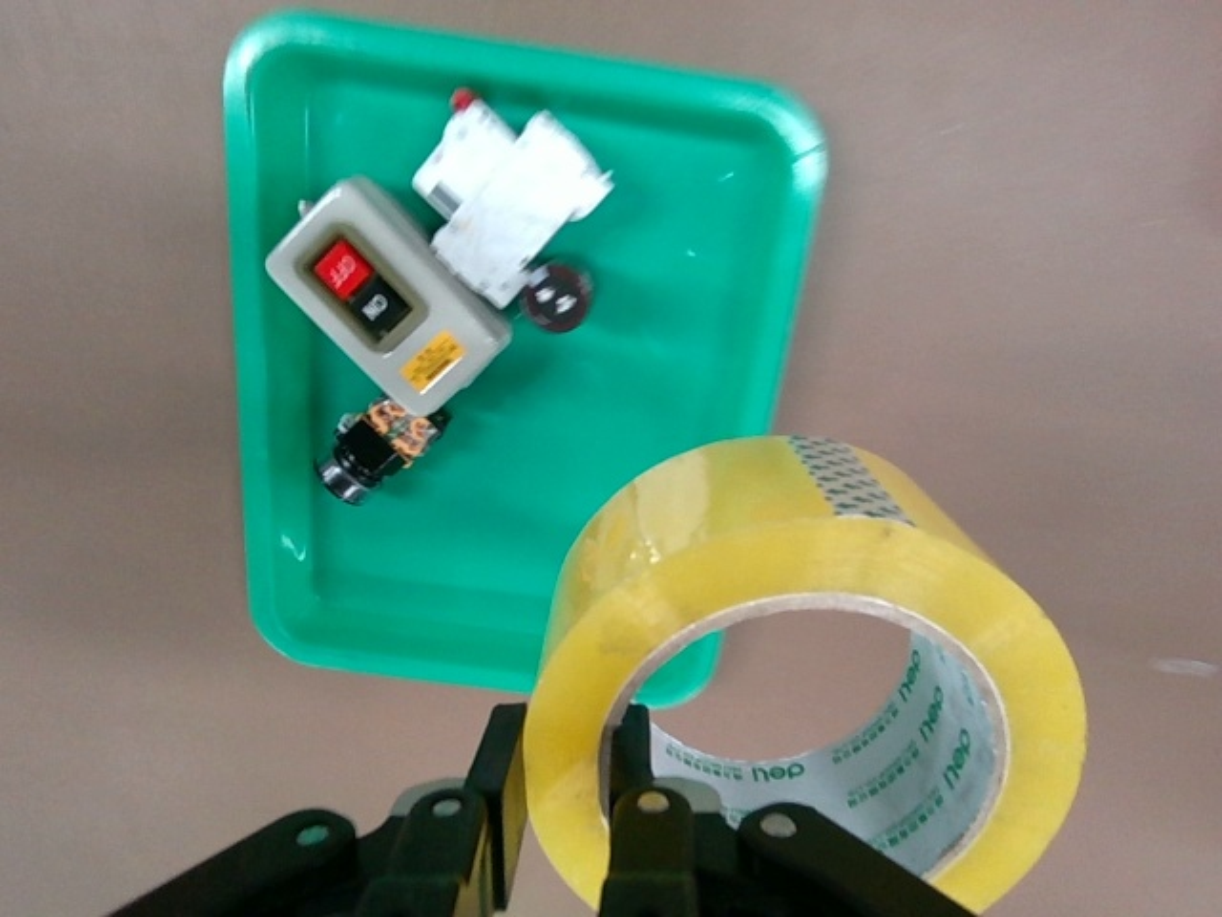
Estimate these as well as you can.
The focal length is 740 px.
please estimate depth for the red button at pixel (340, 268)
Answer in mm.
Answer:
About 317mm.
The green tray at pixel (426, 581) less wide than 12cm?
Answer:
Nope.
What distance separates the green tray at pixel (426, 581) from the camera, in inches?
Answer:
About 17.2in.
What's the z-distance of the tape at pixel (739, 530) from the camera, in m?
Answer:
About 0.126m.
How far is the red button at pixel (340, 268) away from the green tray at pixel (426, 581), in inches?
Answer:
About 7.6in.
